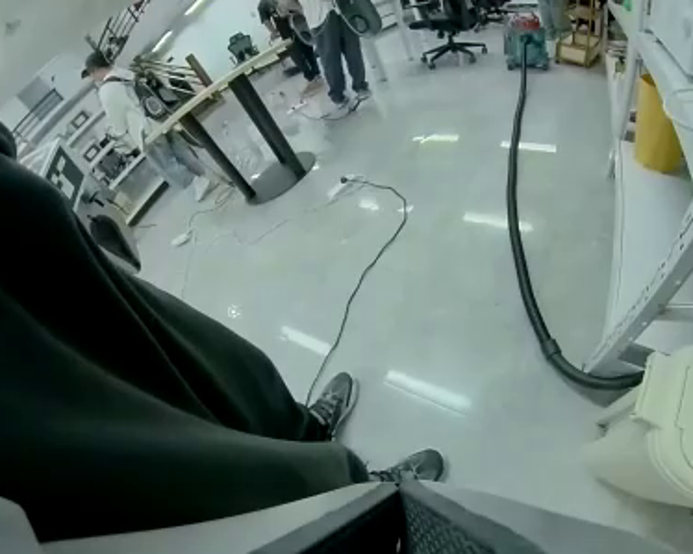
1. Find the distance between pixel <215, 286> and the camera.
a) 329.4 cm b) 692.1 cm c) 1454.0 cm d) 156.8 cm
d) 156.8 cm
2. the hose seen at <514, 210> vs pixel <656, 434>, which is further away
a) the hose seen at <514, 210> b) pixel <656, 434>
a) the hose seen at <514, 210>
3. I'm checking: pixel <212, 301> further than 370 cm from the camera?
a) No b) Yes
a) No
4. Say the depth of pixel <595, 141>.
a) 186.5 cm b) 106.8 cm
b) 106.8 cm
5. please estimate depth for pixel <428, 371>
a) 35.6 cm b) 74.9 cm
b) 74.9 cm
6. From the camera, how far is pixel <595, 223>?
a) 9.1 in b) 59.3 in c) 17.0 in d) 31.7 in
d) 31.7 in
